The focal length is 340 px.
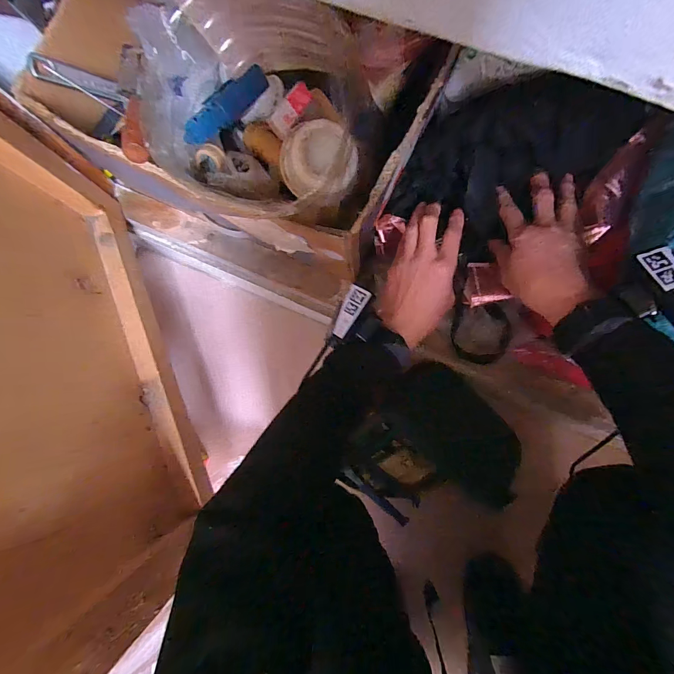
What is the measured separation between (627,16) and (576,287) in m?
0.251

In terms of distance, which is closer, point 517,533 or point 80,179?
point 80,179

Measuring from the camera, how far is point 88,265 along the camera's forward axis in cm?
50.3

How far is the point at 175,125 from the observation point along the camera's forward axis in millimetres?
426

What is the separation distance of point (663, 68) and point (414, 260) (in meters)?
0.276

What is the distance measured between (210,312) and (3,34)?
0.463 m

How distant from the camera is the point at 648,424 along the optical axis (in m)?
0.328

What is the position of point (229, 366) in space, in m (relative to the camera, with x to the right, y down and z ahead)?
(-0.237, 0.065, 0.748)

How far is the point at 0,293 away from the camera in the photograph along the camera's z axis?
0.368 metres

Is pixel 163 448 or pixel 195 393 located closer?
pixel 163 448

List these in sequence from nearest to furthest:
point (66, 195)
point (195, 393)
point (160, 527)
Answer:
point (160, 527)
point (66, 195)
point (195, 393)

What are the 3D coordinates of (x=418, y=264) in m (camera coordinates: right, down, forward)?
(0.095, -0.085, 0.396)

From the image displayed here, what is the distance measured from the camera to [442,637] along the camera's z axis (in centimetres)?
55.4

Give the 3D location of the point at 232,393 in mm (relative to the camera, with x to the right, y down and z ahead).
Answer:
(-230, 124, 746)

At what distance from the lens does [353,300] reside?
1.197ft

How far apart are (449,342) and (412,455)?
0.869ft

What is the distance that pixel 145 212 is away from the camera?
601mm

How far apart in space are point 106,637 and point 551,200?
58.7 cm

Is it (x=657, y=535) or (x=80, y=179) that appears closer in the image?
(x=657, y=535)

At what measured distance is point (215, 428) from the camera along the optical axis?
72.2cm

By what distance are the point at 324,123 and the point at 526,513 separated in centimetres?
66.1

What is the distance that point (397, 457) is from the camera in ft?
2.213

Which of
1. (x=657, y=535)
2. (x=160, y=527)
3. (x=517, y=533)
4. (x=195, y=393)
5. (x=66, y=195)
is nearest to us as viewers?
(x=657, y=535)
